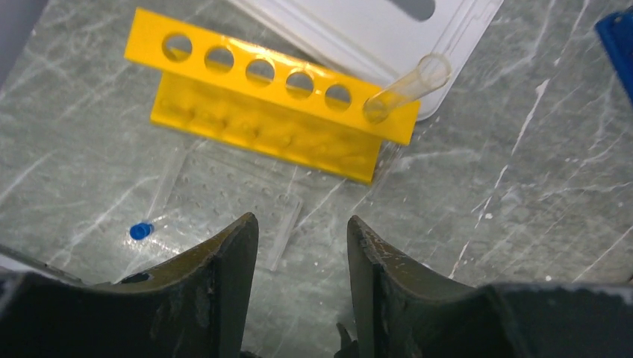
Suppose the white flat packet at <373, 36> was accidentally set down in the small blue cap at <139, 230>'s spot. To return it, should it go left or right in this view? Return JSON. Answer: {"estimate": "right"}
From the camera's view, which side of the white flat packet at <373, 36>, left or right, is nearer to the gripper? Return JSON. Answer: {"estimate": "left"}
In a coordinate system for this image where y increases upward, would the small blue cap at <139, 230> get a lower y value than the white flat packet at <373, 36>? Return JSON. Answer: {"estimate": "yes"}
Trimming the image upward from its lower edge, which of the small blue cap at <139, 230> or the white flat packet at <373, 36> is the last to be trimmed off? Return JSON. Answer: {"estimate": "the white flat packet"}
